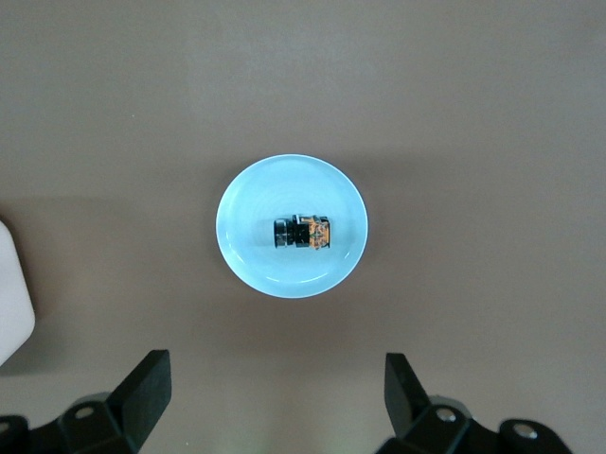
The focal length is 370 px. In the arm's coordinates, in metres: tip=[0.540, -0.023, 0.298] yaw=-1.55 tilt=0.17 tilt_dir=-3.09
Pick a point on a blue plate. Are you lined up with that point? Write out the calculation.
Blue plate: pixel (285, 184)
Going straight down, the gripper lands at: (292, 207)
Gap right in the picture: about -0.007 m
Gap up in the picture: about 0.028 m
Picture right, in the arm's axes = (cos(yaw), sin(yaw)) = (cos(-1.55), sin(-1.55)) = (0.021, -1.000)
Picture up, in the arm's axes = (-sin(yaw), cos(yaw)) = (1.000, 0.021)
Move = gap right * picture right + gap up * picture up = -0.007 * (0.021, -1.000) + 0.028 * (1.000, 0.021) = (0.028, 0.008) m
Target = tip + move = (0.540, -0.023) + (0.028, 0.008) = (0.568, -0.015) m
Length of the move = sqrt(0.028^2 + 0.008^2) = 0.029 m
Lined up (within 0.02 m)? 0.029 >= 0.02, so no
